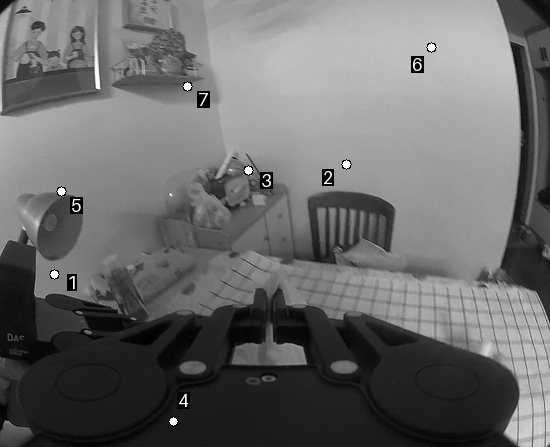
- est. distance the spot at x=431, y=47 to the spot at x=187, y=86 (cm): 116.5
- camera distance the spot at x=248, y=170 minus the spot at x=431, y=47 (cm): 63.3
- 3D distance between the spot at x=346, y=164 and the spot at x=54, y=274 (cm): 128.9
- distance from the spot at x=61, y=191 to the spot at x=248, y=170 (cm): 96.0
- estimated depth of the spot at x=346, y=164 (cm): 117.3
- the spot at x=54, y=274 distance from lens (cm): 58.7
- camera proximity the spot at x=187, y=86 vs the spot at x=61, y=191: spot at x=61, y=191
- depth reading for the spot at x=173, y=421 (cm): 3.8
